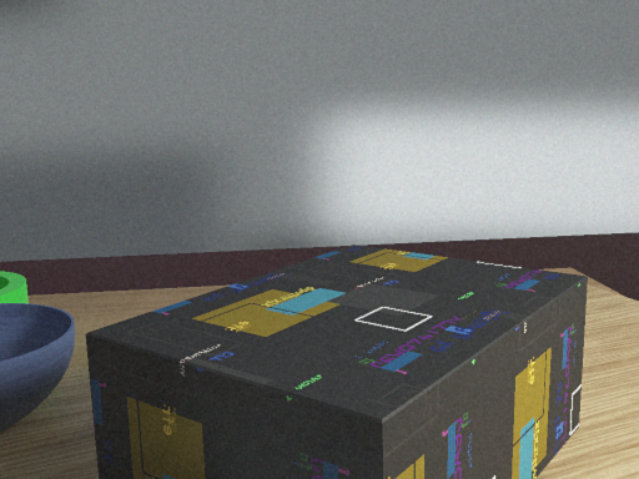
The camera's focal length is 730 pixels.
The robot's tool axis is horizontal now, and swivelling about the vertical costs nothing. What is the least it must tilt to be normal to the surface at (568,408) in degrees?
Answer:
0°
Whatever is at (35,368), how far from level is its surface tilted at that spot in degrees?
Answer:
82°
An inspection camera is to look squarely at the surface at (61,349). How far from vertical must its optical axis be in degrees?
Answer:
84°
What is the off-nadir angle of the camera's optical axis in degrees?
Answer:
78°
